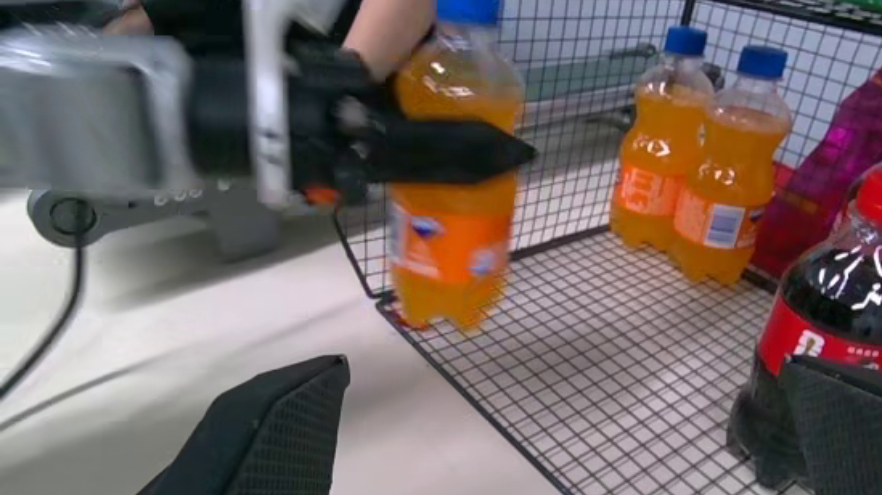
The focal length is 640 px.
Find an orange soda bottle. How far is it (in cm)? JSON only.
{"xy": [726, 192], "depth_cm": 41.8}
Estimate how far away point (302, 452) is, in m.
0.082
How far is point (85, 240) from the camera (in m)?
0.366
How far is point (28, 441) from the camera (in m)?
0.302
